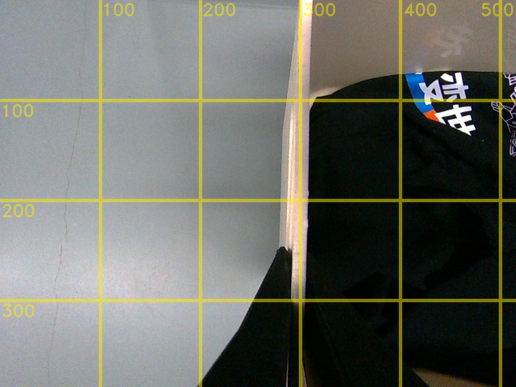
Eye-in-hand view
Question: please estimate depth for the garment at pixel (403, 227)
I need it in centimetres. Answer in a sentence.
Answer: Its depth is about 26.9 centimeters.

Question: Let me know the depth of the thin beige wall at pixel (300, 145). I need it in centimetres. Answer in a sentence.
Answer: Its depth is about 8.2 centimeters.

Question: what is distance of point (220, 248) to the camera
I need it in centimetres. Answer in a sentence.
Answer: It's 34.8 centimeters away.

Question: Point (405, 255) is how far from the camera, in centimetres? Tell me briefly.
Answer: 26.5 centimeters or so.

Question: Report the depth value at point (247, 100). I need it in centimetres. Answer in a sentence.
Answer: I'd say 36.9 centimeters.

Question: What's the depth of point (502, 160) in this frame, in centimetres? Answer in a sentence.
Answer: I'd estimate 26.4 centimeters.

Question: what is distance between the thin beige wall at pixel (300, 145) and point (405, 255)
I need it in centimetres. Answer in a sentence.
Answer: My estimate is 22.2 centimeters.

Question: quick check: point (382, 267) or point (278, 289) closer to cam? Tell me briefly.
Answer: Should be point (278, 289).

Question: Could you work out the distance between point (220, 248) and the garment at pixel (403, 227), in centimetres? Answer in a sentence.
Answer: It's about 18.3 centimeters.

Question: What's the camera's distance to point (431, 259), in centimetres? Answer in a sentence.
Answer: It's 26.4 centimeters away.

